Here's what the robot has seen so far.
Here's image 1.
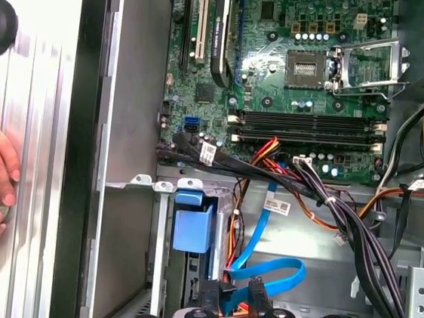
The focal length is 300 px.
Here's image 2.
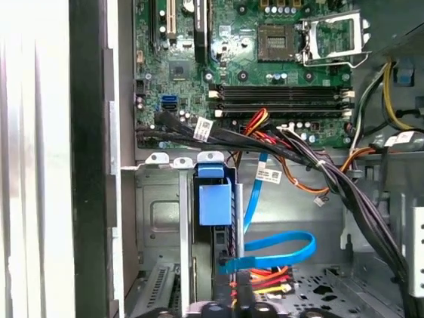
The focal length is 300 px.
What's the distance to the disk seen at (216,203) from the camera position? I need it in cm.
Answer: That's 19.4 cm.
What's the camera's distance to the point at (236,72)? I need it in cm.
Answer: Roughly 33.8 cm.
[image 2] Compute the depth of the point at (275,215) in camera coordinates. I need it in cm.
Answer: Close to 35.3 cm.
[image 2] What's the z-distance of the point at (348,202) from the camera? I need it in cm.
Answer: Around 25.9 cm.
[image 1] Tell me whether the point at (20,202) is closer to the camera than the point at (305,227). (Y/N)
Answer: N
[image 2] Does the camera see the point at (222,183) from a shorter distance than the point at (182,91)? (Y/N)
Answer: Y
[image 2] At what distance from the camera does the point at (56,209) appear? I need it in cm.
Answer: Maybe 34.2 cm.
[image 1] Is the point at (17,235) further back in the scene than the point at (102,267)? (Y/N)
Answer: Y
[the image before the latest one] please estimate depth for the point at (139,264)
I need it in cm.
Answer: The camera is 32.5 cm from the point at (139,264).
